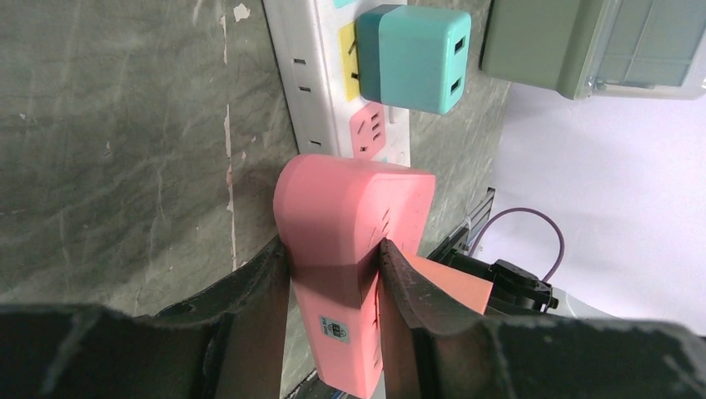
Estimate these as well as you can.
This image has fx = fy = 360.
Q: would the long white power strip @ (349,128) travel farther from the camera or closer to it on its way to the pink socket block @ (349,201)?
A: closer
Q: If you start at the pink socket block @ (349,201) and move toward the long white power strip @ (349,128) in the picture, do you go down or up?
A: up
